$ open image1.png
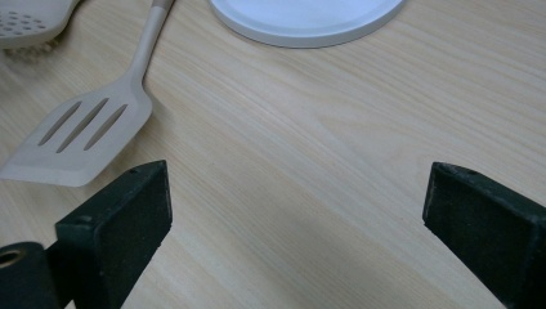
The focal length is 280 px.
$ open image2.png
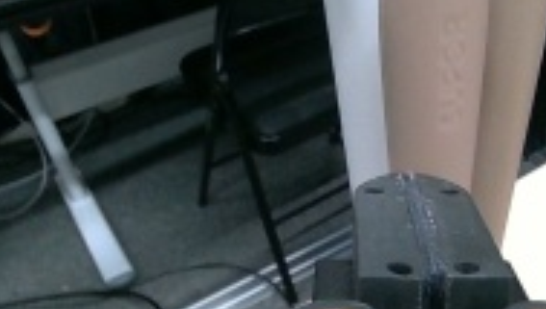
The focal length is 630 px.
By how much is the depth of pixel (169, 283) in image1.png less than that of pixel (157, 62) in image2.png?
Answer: 157.4 centimetres
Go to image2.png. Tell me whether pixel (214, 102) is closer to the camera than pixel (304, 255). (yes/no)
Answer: Yes
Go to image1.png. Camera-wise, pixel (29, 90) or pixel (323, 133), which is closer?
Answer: Pixel (323, 133)
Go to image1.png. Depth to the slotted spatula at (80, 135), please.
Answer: 18.5 centimetres
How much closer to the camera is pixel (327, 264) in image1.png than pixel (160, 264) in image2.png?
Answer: 138.6 centimetres
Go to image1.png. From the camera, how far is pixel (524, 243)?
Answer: 6.2 centimetres
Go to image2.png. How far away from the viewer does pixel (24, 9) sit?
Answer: 95.9 centimetres
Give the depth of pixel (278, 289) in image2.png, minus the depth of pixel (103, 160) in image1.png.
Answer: 125.5 centimetres
